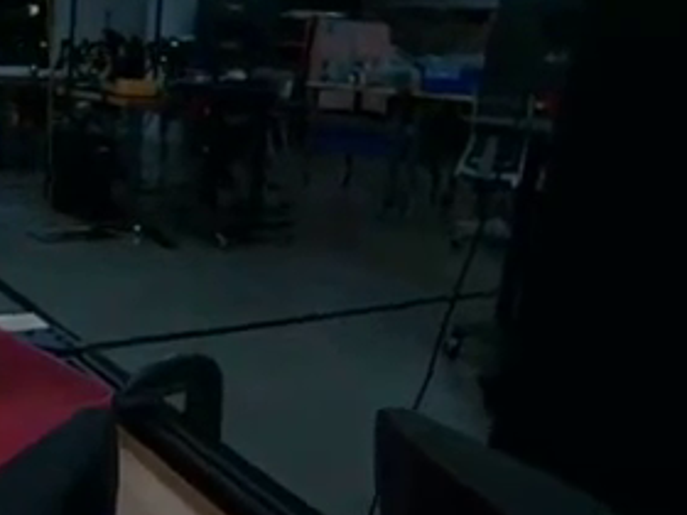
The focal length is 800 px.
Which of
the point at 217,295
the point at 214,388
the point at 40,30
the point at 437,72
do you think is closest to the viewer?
the point at 214,388

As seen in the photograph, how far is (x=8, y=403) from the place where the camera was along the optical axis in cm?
56.5

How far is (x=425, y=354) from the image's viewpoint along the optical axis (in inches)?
131.33

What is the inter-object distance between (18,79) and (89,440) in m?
5.215

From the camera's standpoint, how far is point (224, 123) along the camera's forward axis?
15.432 feet

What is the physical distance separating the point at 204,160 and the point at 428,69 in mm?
1676

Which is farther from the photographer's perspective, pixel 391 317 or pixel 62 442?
pixel 391 317

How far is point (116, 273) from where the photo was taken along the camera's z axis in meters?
3.781

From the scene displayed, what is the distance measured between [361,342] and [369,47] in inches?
102.65

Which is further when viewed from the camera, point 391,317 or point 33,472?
point 391,317

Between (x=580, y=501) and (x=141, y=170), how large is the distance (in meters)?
4.896

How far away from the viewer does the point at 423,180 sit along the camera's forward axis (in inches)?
220.35

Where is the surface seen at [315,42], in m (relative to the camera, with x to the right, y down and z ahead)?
(-0.197, -1.376, 5.269)

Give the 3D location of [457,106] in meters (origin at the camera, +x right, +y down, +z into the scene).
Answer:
(0.707, -0.970, 5.472)

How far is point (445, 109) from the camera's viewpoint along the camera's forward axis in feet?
18.047

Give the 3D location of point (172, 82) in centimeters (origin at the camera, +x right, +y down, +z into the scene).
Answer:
(-100.2, -103.6, 465.6)

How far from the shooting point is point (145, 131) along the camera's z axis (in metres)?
4.789

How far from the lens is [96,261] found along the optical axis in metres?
3.923

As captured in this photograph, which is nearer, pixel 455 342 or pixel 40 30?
pixel 455 342

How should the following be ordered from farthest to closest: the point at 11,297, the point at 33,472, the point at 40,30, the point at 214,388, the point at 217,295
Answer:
1. the point at 40,30
2. the point at 217,295
3. the point at 11,297
4. the point at 214,388
5. the point at 33,472

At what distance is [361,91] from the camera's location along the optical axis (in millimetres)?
5357

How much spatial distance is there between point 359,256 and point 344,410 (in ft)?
6.992

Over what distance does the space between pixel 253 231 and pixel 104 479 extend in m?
4.768
